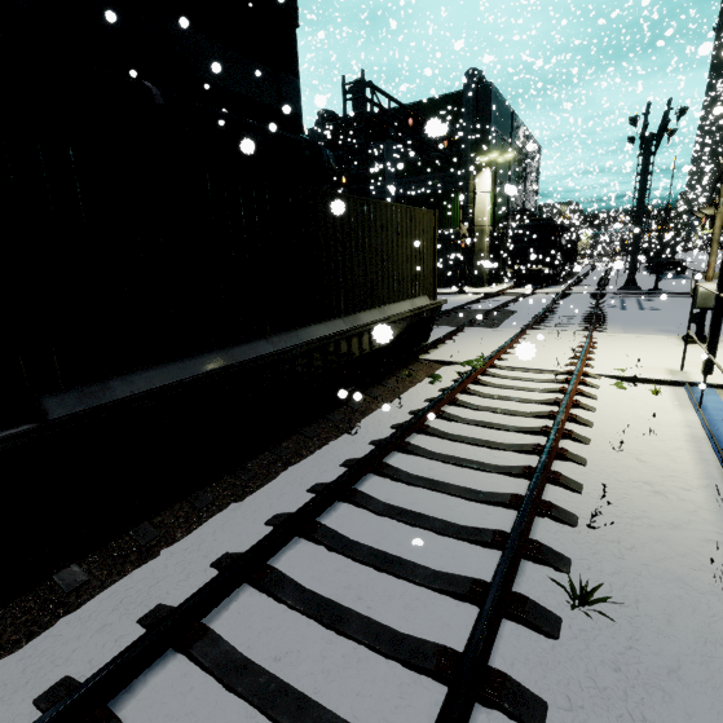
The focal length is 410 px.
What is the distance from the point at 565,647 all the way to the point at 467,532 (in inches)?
53.2

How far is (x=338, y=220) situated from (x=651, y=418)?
6.83 meters

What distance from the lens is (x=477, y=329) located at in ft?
52.5

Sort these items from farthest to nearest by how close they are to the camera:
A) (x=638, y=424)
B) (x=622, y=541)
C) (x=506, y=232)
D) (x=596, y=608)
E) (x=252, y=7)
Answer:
(x=506, y=232) > (x=252, y=7) > (x=638, y=424) > (x=622, y=541) > (x=596, y=608)

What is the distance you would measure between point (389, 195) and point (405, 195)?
4.68 ft

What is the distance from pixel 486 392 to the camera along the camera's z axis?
29.2ft

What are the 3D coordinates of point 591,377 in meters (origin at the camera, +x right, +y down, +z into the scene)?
(5.25, 0.37, 9.55)

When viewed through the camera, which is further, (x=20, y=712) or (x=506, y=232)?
(x=506, y=232)

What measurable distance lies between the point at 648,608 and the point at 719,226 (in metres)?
12.3

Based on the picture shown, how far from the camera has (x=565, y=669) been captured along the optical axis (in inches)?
115

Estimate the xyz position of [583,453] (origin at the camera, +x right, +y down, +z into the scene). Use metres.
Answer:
(3.25, 1.35, 6.09)

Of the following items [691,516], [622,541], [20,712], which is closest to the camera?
[20,712]

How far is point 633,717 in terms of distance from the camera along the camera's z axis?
8.71 feet

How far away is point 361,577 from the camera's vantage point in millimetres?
3838

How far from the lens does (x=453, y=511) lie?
4.78 metres

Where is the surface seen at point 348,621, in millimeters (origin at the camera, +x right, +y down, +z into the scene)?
(-109, 2112, 3292)

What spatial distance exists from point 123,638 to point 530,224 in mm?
34817

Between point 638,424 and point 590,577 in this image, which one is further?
point 638,424

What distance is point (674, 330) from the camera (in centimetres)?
1554

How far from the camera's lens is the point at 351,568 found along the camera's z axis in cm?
394

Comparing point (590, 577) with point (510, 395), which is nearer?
point (590, 577)

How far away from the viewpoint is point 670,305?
21.7m

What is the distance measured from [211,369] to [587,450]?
5531 millimetres
